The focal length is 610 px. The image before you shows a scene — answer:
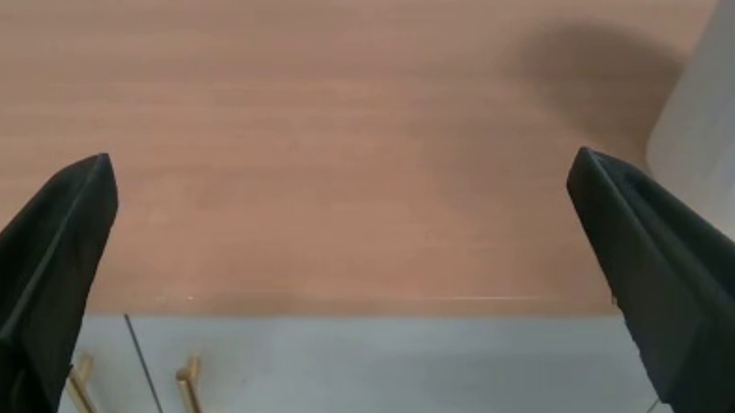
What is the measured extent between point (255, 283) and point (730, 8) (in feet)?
1.10

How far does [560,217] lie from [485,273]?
0.264 feet

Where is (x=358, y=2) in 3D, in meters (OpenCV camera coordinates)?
(-0.011, -0.223, 0.661)

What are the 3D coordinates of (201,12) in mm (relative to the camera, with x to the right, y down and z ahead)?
(-176, -207, 625)

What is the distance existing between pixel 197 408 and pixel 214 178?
17.7 centimetres

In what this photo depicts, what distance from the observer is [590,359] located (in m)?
0.45

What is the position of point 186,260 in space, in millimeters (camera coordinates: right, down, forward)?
(-117, 34, 383)

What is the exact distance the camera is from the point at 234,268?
0.38 metres

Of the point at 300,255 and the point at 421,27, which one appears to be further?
the point at 421,27

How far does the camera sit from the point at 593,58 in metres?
0.60

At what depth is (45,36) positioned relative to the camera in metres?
0.57

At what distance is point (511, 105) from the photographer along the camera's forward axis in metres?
0.53

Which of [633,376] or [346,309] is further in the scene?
[633,376]

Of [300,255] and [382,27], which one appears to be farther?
[382,27]

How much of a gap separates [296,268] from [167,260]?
0.08 metres

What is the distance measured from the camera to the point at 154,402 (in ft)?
1.50

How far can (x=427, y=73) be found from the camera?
0.56 m

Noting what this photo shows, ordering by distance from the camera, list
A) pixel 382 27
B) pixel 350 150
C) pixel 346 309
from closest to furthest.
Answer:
pixel 346 309 < pixel 350 150 < pixel 382 27

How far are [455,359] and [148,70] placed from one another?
365mm

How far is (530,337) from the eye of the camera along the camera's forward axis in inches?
16.42

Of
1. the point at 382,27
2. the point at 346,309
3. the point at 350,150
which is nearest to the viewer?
the point at 346,309

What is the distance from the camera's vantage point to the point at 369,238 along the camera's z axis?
41.0 cm

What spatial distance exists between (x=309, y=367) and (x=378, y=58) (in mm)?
296
